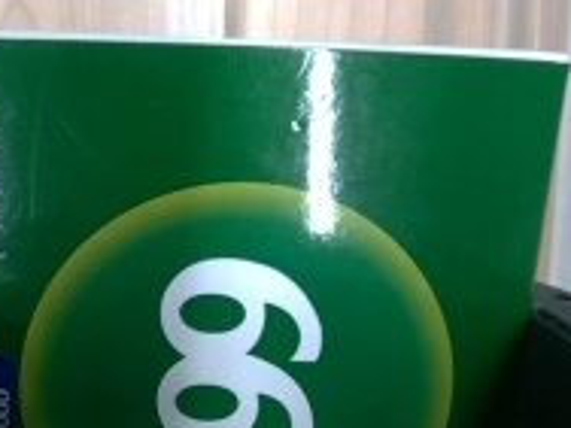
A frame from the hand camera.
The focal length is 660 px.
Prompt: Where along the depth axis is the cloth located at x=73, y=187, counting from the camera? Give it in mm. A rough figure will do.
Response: cloth not visible

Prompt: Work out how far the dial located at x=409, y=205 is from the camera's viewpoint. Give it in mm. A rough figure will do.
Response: dial not found

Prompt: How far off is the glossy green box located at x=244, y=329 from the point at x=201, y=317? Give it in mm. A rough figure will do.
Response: 5 mm

